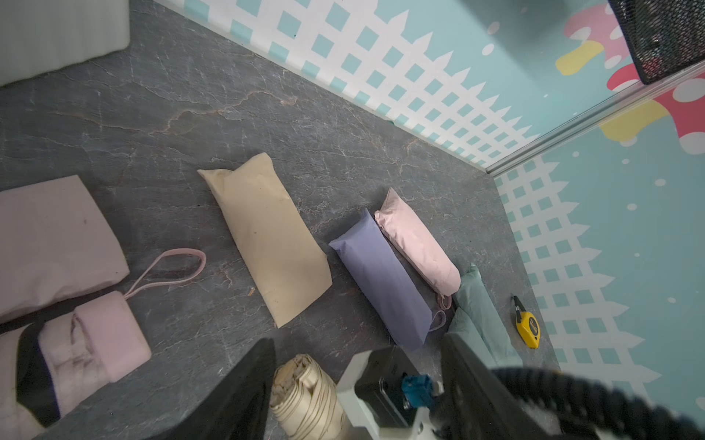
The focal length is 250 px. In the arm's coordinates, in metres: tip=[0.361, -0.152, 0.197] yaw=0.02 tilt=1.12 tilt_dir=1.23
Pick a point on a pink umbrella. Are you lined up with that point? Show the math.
Pink umbrella: pixel (104, 336)
Spot straight below the gripper: (236, 360)
Offset right in the picture ≈ -0.093 m
Offset up in the picture ≈ 0.011 m
Picture right, in the arm's axes = (cos(yaw), sin(yaw)) = (cos(0.02), sin(0.02)) = (1.000, 0.020)
Picture up, in the arm's axes = (-sin(yaw), cos(yaw)) = (-0.020, 1.000)
Move = offset right × picture right + offset up × picture up = -0.093 × (1.000, 0.020) + 0.011 × (-0.020, 1.000) = (-0.093, 0.009) m
Goal = tip + move = (0.361, -0.152) + (-0.093, 0.009) = (0.268, -0.143) m
Length of the move = √((-0.093)² + 0.009²) = 0.093 m
Lined up (within 0.02 m)? 0.093 ≥ 0.02, so no
